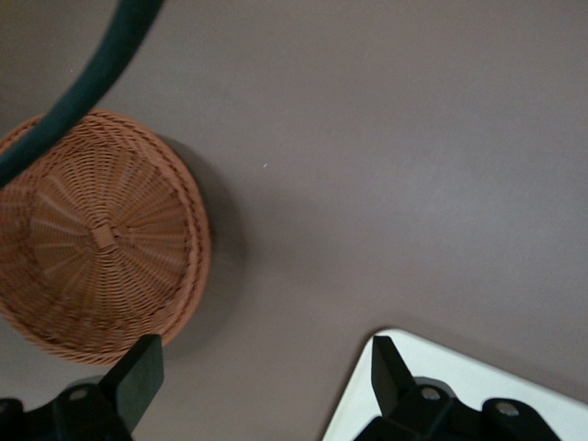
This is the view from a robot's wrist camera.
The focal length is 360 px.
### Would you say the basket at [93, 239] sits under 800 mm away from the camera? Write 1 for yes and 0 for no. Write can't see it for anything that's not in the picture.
1

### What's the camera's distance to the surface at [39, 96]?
442 mm.

